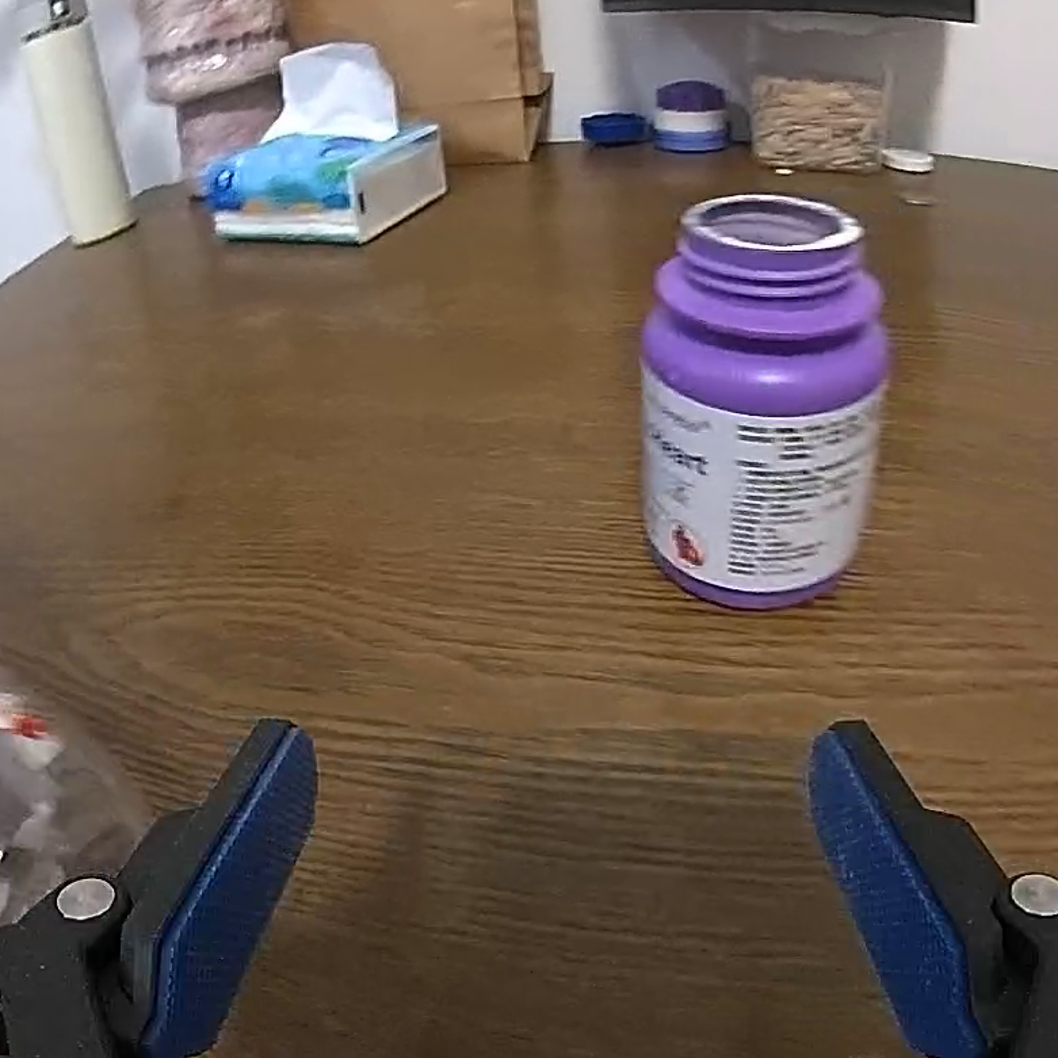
Query: How much jaw opening does the purple supplement jar require? [mm]
Result: 59
Query: How long is the purple supplement jar from one end to the other? [mm]
Result: 108
Query: The tissue box at <361, 195> vs the purple supplement jar, which is nearer the lens?
Result: purple supplement jar
Query: Estimate the distance that separates the tissue box at <361, 195> and the purple supplement jar at <767, 354>. [mm]
Result: 365
